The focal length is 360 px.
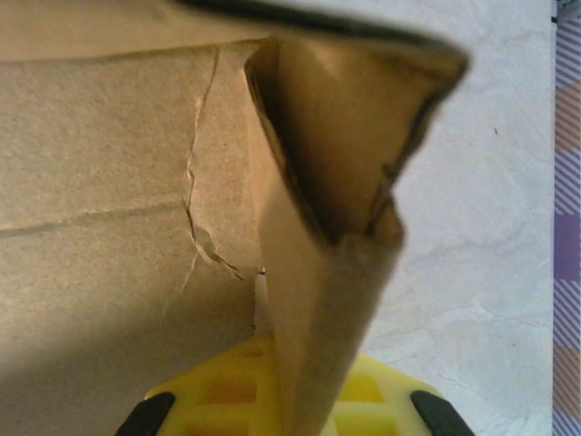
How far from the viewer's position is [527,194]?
0.406m

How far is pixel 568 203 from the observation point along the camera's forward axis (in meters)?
0.434

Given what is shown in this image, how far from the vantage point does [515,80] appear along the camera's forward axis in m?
0.402

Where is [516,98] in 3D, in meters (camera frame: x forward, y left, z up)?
(0.402, -0.261, 0.137)

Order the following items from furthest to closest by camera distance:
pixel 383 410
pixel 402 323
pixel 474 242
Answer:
pixel 474 242
pixel 402 323
pixel 383 410

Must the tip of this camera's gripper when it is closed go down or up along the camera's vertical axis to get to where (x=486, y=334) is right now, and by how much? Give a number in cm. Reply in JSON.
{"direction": "down", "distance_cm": 8.9}

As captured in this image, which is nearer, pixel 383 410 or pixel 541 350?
pixel 383 410

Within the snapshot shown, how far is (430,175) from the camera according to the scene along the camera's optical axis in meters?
0.356

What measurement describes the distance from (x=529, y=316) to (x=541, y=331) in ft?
0.090

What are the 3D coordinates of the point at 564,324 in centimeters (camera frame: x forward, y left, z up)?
(43.2, -34.0, -12.9)

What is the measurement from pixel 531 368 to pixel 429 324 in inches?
6.30

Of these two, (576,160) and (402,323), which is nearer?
(402,323)

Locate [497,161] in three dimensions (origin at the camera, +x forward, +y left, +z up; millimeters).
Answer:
(390, -233, 64)

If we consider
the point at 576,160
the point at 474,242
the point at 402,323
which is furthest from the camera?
the point at 576,160

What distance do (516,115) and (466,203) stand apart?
0.420 feet

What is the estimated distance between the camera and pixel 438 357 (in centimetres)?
35.6

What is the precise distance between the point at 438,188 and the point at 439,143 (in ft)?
0.149

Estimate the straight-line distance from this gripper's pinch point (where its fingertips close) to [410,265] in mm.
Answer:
280

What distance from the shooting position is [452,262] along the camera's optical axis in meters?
0.365

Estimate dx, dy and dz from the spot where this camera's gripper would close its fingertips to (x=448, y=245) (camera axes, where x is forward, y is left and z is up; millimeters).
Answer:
(270, -163, 8)

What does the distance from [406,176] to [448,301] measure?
135 millimetres

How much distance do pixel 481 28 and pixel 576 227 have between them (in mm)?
270

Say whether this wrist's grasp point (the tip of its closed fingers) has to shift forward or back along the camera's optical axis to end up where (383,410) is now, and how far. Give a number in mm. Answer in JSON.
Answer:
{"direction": "back", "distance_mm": 35}

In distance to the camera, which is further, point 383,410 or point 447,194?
point 447,194

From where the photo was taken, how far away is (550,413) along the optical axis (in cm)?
41.2

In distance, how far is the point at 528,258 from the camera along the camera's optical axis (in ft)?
1.328

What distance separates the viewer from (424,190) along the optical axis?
0.353 meters
